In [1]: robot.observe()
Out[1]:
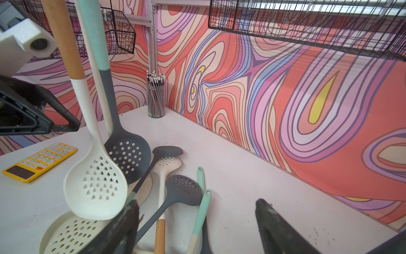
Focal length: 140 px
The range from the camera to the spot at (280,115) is 50.7 centimetres.
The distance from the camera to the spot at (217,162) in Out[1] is 51.9 centimetres.
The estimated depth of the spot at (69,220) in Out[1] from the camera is 28.1 centimetres.
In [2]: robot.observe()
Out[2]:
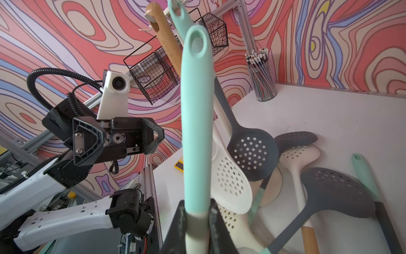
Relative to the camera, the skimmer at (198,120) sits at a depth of 6.5 centimetres.
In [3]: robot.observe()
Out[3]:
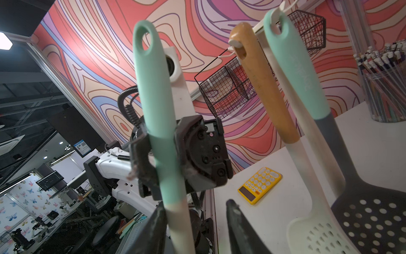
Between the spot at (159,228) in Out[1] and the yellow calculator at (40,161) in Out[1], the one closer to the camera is the spot at (159,228) in Out[1].
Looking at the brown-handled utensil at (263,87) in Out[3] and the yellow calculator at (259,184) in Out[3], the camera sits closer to the brown-handled utensil.
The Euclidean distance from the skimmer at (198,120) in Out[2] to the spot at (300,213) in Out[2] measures 30.8 centimetres.
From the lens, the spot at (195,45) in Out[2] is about 6.2 centimetres away.
